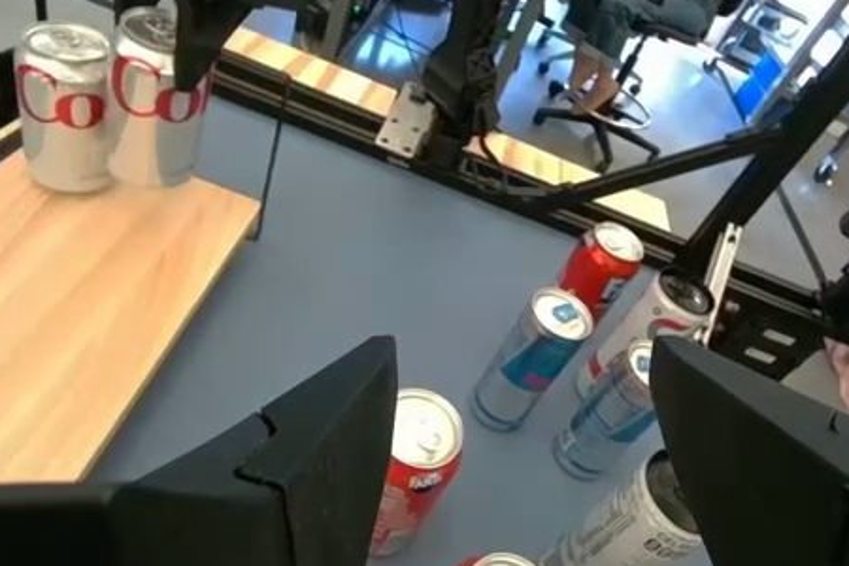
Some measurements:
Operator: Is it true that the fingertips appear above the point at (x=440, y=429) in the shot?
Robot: yes
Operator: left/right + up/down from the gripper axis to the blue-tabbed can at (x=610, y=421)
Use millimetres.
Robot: right by 105 millimeters; down by 241 millimeters
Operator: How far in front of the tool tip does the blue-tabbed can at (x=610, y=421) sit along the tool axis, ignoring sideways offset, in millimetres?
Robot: 327 millimeters
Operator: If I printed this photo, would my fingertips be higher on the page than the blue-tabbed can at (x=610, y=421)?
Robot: yes
